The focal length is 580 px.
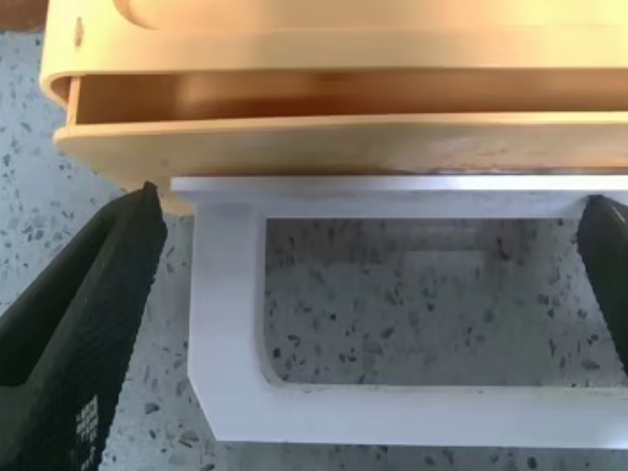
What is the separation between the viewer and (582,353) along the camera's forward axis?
161 millimetres

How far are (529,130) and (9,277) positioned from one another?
15.6cm

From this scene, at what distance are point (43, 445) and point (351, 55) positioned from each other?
75 mm

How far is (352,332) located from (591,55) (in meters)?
0.099

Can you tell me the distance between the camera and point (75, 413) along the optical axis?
82 millimetres

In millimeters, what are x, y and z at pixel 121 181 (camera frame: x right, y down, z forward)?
(-42, -12, 127)

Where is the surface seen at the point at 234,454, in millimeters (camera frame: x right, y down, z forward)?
(-22, 62, 163)

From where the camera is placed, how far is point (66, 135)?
10.0cm

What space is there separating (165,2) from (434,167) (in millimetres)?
60

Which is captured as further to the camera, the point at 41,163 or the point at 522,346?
the point at 41,163

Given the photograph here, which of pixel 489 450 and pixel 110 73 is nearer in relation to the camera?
pixel 110 73

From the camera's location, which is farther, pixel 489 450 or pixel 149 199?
pixel 489 450

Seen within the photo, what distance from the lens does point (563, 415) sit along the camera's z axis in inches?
5.02

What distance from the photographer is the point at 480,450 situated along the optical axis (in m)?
0.158

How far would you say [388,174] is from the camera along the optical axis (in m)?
0.119

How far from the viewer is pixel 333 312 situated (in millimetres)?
169

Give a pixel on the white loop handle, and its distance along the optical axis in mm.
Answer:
[508,328], 164 mm

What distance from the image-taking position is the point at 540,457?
157mm
